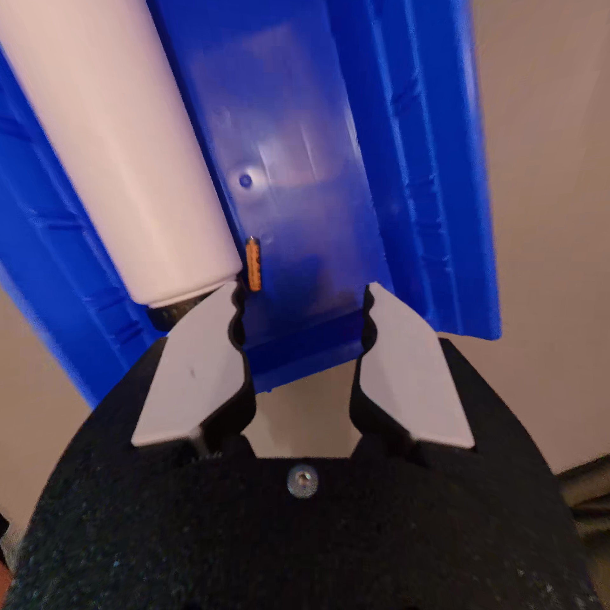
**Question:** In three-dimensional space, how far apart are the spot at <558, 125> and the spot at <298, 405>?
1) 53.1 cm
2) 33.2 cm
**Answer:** 2

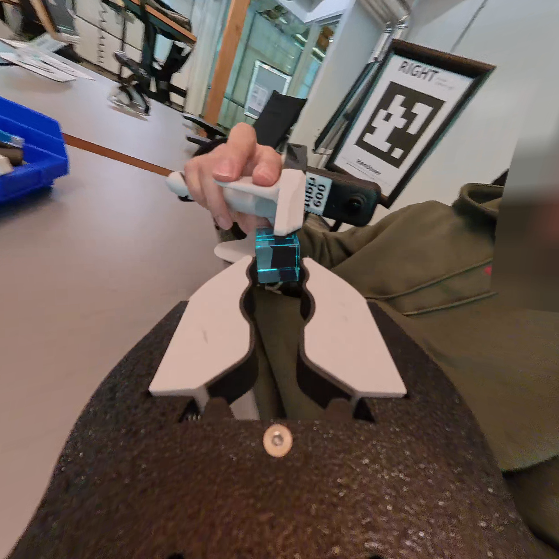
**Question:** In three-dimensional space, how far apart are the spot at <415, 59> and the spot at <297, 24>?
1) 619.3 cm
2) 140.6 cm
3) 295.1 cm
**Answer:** 1

